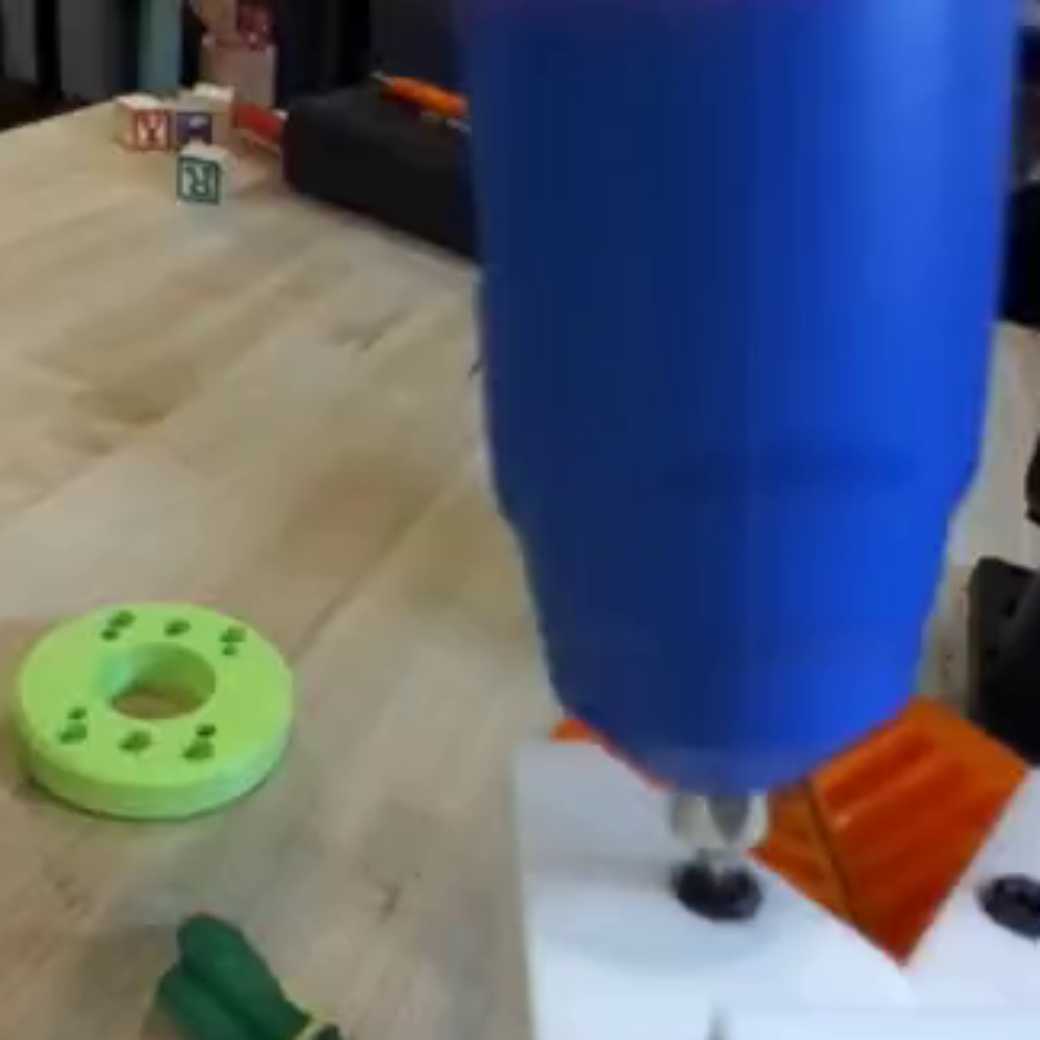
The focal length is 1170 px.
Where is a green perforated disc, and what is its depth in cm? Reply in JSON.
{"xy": [155, 685], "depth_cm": 40.6}
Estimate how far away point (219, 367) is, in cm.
62.1
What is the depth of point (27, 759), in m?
0.36
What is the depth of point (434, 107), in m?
0.86
